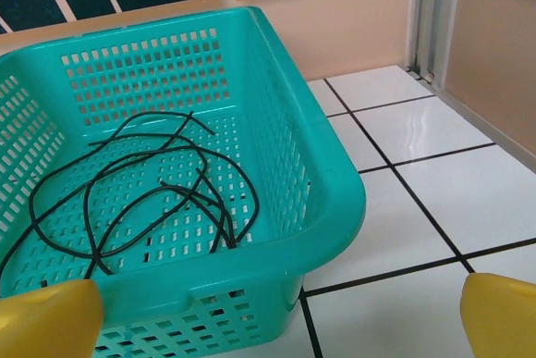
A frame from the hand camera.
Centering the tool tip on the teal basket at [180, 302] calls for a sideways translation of 2.7 centimetres left.
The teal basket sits 10.4 centimetres from the camera.
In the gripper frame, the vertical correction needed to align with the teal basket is 1.0 centimetres down.
